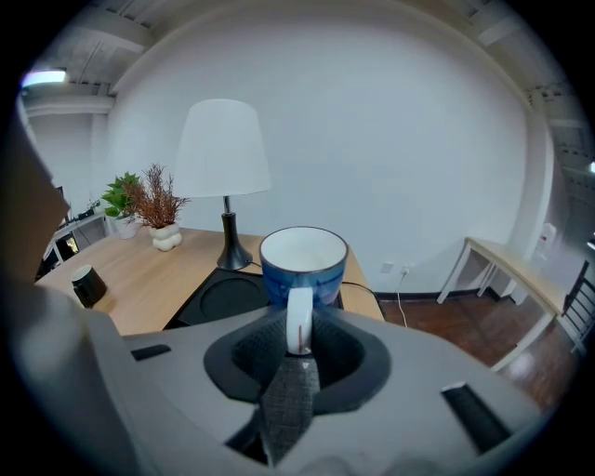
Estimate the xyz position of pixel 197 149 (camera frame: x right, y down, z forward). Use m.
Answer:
(-0.166, -0.144, 0.179)

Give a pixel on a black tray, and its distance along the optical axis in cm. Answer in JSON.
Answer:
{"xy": [215, 299], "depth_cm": 16.2}

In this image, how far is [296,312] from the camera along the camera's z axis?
3.78 inches

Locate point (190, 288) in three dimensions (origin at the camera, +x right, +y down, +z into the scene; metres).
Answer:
(-0.243, 0.118, 0.258)

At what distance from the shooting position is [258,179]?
0.237 metres

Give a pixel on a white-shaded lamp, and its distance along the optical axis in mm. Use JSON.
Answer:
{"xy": [223, 158], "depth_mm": 191}

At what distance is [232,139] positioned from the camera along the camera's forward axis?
0.191 meters

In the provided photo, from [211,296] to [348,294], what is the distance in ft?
0.858

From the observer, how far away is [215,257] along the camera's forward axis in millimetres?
378

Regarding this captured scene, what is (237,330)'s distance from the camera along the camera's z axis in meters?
0.064

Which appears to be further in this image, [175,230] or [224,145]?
[175,230]

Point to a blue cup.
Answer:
[304,264]

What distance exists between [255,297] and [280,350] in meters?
0.100

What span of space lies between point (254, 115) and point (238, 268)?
1.137ft

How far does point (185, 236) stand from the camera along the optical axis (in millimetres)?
490

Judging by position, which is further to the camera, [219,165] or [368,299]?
[368,299]

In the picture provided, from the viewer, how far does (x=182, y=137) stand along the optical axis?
7.18 inches

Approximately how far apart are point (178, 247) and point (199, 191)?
0.364 m

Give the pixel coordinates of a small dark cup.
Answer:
(89, 284)

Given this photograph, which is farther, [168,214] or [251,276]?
[168,214]

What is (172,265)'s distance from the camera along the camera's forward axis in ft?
1.050
